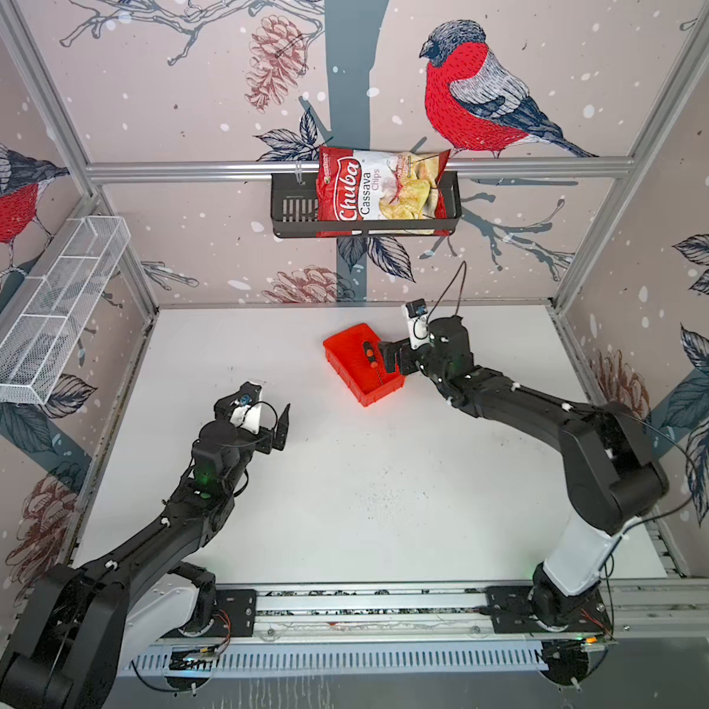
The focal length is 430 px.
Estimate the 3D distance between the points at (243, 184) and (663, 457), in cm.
109.2
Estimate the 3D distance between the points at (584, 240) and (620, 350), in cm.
30.0
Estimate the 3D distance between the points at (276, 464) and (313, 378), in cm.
25.0
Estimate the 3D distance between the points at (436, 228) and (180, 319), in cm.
76.2
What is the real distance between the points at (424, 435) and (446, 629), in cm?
36.4
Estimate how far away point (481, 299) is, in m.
1.276
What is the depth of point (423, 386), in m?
1.068
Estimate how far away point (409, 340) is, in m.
0.835
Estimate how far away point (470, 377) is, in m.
0.716
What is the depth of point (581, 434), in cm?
48.8
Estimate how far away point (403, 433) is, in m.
0.974
